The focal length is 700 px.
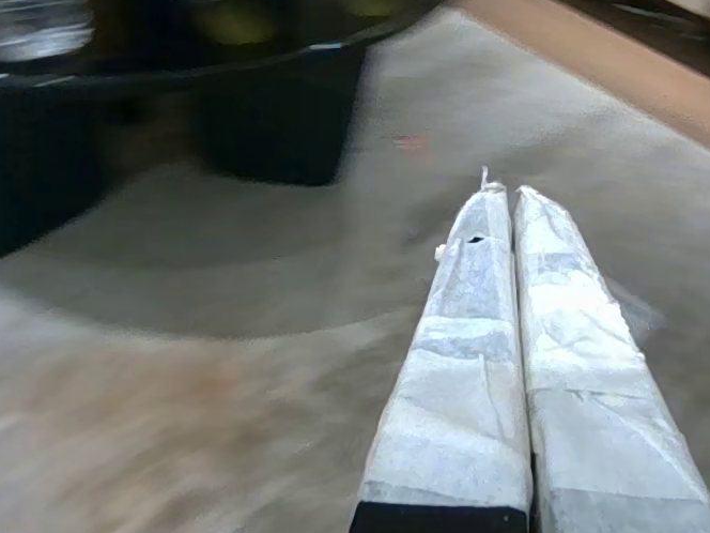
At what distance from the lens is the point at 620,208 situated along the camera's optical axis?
1.197m

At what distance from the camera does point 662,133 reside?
138.7cm

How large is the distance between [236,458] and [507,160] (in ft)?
2.433

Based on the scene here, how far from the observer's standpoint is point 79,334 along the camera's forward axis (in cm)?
94.8

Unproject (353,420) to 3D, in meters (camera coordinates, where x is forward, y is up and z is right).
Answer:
(0.873, -0.189, 0.001)

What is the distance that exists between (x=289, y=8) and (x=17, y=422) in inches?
22.06

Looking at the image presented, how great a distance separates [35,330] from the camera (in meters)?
0.949

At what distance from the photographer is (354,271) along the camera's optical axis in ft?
3.460

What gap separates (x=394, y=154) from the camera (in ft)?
4.144

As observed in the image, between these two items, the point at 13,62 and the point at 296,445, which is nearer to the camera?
the point at 13,62

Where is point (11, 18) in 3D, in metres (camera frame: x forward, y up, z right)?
(0.558, 0.189, -0.258)

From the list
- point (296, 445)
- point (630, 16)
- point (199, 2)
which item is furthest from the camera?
point (630, 16)

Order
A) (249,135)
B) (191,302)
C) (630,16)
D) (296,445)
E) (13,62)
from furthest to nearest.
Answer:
(630,16) → (249,135) → (191,302) → (296,445) → (13,62)

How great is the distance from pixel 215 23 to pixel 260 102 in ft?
1.283

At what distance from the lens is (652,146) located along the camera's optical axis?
4.432ft

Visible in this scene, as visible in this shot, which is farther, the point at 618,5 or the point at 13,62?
the point at 618,5

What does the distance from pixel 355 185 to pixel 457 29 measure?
2.156 feet

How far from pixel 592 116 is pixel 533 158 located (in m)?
0.238

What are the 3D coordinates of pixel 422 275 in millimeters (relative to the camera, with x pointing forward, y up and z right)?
(1049, -13, 104)

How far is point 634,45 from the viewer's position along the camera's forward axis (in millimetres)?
1655

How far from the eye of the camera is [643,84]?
153.6cm

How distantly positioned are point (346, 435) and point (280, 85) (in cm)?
50.2

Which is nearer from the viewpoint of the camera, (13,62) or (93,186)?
(13,62)
